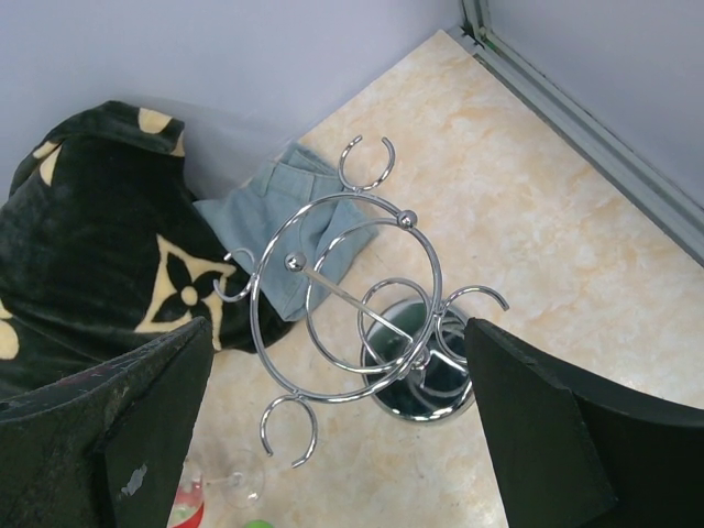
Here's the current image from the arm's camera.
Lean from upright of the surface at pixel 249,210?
36°.
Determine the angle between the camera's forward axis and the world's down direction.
32°.
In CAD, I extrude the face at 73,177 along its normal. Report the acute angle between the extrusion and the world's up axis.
28°.
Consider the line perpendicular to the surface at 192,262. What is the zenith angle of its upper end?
65°.
